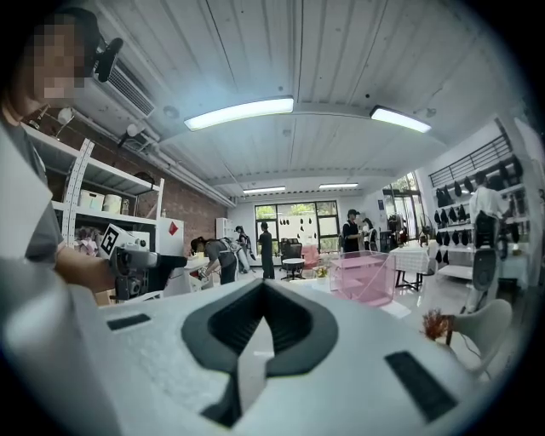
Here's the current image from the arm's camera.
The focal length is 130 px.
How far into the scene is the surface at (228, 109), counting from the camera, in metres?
1.05
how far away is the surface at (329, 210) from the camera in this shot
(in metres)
4.65
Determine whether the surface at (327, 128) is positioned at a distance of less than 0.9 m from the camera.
no
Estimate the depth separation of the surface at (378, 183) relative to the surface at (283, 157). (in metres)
1.05
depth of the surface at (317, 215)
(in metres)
4.67
